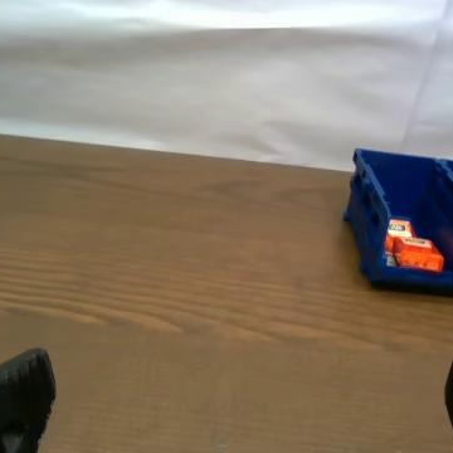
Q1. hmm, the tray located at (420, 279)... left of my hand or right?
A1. The tray lies to the gripper's right.

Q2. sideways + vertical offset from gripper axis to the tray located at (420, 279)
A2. To center the tray located at (420, 279) on the tool axis, the gripper moves 146mm right and 133mm down.

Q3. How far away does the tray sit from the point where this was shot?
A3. The range from the camera to the tray is 368mm.

